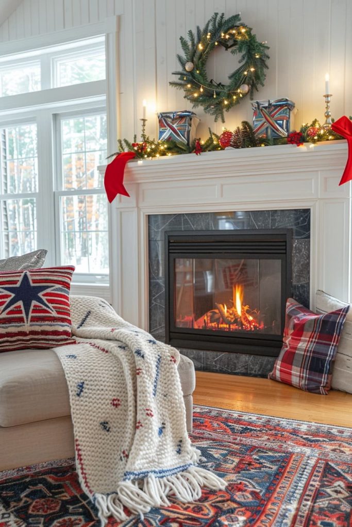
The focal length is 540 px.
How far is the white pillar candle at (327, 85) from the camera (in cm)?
326.6
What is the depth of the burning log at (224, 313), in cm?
377.3
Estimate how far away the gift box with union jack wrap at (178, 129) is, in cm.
370.3
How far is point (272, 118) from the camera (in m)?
3.418
